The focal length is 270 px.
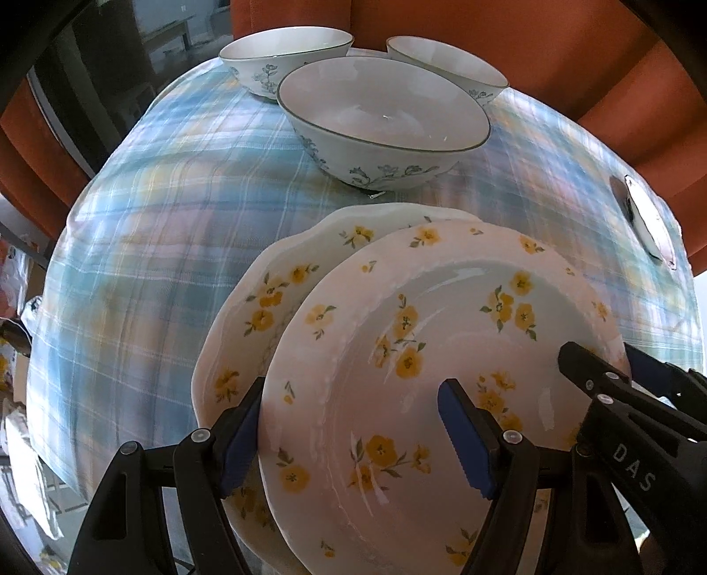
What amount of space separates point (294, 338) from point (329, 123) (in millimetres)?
142

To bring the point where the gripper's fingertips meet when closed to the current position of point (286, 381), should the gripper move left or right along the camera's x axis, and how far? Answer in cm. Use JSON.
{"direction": "left", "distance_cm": 2.5}

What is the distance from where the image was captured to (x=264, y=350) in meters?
0.118

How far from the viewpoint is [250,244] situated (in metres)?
0.152

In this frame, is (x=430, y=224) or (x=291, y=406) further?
(x=430, y=224)

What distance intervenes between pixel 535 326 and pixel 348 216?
11.4cm

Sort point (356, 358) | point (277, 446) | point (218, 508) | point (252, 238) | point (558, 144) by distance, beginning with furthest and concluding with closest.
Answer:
1. point (558, 144)
2. point (252, 238)
3. point (356, 358)
4. point (277, 446)
5. point (218, 508)

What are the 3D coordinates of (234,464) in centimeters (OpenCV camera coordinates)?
(-3.8, 4.8, 6.7)

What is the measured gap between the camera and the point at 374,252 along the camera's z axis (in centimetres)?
11.3

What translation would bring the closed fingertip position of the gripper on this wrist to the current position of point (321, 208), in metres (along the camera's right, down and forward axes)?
(-0.023, -0.098, 0.033)

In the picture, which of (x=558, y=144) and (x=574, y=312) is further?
(x=558, y=144)

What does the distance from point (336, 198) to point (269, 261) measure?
7.9 centimetres

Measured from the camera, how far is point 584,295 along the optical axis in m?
0.114

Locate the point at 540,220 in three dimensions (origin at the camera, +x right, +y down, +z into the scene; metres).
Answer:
(0.161, -0.077, 0.192)

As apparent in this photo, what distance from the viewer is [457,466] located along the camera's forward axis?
106 mm

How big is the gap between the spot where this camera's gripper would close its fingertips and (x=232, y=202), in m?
0.138

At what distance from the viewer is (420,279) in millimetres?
112

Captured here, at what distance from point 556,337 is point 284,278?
14.5 cm

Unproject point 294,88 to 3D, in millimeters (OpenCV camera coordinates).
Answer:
(-37, -128, 116)

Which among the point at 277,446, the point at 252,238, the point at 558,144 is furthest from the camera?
the point at 558,144

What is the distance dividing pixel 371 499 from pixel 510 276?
12.1 centimetres

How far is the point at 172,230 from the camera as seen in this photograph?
0.150 m

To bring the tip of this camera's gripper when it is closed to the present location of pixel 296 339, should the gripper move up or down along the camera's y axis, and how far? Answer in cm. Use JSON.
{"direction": "up", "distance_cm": 2.3}

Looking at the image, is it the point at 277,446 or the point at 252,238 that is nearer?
the point at 277,446

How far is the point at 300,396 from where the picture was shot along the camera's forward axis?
92mm

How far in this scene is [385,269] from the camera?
11.0 cm

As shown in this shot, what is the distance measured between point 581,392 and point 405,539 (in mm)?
119
